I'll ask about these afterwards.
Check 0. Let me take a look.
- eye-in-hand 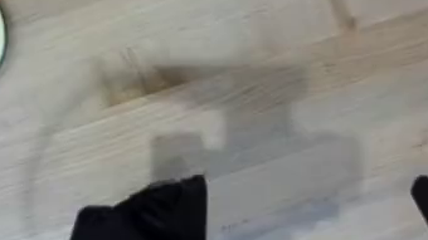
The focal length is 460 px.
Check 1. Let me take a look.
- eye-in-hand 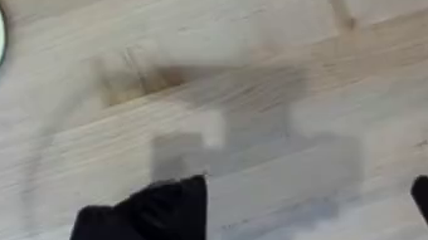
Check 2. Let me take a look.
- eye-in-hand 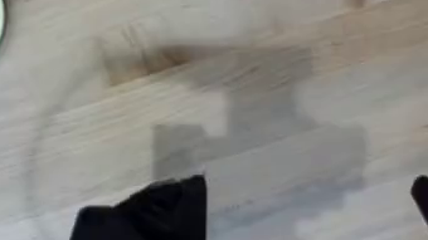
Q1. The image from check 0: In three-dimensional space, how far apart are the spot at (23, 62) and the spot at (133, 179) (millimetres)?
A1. Looks like 142 mm.

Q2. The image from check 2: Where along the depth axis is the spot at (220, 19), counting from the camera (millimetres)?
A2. It's 411 mm away.

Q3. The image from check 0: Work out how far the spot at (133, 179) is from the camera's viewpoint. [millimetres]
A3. About 416 mm.

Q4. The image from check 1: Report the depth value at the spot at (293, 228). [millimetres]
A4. It's about 425 mm away.

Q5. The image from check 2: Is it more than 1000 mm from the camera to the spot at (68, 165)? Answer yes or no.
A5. No.

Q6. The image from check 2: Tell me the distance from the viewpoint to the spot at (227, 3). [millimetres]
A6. I'd estimate 411 mm.

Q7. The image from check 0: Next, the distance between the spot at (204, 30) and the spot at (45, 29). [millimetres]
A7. Estimated: 141 mm.

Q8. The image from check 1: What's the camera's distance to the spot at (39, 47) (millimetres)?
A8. Maybe 411 mm.

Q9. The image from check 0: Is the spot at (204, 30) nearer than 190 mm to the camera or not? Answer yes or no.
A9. No.

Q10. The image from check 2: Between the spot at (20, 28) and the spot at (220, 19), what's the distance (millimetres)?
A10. Straight line: 174 mm.

